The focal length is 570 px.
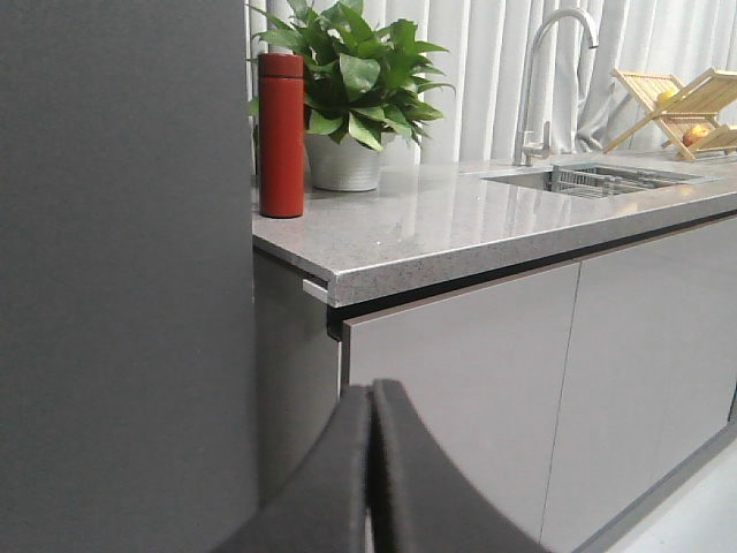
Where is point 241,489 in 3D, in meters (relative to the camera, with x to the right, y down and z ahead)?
(-0.149, 0.272, 0.687)

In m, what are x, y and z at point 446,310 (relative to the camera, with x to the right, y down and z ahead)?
(0.112, 0.065, 0.777)

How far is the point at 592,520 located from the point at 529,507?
0.312 m

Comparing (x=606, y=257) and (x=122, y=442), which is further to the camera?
(x=606, y=257)

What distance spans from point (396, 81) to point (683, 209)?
2.085ft

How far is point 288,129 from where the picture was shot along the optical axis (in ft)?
2.926

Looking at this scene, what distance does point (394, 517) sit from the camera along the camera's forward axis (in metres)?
0.070

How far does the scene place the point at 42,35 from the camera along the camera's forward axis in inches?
17.19

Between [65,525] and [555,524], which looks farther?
[555,524]

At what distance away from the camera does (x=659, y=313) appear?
1218mm

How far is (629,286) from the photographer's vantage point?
1089 mm

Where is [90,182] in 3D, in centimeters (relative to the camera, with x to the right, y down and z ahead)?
(-23.3, -6.8, 48.6)

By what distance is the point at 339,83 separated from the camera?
3.746 ft

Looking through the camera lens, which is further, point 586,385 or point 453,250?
point 586,385

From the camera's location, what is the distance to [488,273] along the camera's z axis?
86.8 centimetres

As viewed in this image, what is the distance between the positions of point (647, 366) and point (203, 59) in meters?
1.134

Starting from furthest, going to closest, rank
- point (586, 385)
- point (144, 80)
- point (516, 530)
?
point (586, 385)
point (144, 80)
point (516, 530)

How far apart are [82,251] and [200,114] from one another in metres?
0.164

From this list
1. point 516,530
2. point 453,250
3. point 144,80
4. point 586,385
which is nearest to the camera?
point 516,530

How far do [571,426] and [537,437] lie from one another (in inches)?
4.28

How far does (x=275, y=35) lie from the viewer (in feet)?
3.767

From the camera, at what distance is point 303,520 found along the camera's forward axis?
6.8 centimetres

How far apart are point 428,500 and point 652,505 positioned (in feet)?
5.858
